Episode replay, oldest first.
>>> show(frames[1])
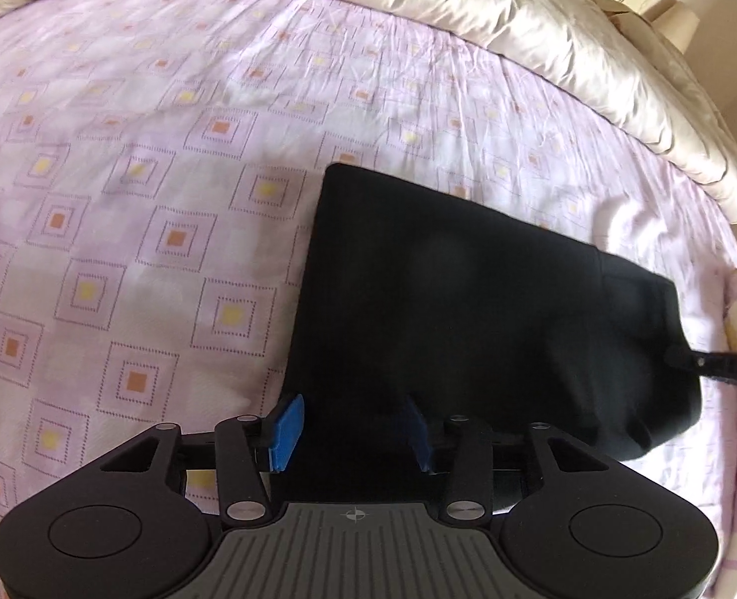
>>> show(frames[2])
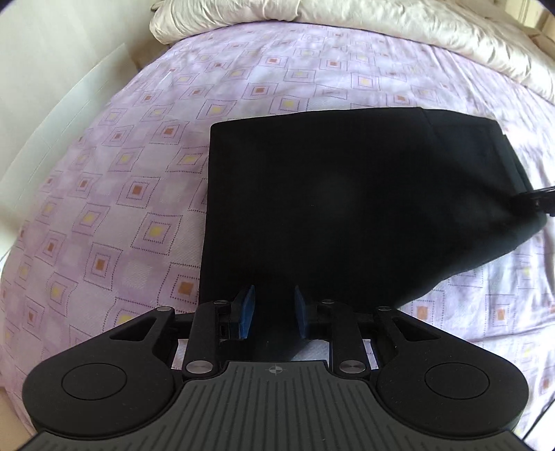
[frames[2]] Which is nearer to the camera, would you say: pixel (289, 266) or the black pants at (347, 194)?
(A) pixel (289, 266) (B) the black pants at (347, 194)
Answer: A
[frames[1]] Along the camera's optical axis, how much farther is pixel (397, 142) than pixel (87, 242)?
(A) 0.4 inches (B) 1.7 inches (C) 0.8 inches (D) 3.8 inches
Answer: D
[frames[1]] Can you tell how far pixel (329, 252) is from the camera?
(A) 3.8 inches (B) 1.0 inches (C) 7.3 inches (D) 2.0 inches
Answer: C
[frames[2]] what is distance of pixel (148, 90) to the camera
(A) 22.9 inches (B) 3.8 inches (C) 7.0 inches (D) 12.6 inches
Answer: D
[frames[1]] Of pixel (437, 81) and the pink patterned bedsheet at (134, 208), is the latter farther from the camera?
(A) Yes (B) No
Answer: B
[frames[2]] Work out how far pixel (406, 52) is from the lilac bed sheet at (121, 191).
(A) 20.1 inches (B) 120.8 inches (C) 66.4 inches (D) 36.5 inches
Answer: A
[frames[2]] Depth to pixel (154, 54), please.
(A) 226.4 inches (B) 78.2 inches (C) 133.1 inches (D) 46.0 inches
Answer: D
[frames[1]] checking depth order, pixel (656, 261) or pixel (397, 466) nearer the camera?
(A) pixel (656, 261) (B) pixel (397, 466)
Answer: B
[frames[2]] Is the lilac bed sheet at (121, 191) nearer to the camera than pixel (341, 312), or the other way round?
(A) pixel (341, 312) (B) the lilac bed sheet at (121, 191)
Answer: A
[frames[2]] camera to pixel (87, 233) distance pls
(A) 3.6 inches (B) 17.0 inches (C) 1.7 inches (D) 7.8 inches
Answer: D
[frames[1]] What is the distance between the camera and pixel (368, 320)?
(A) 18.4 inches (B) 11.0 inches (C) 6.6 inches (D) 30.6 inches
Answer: C
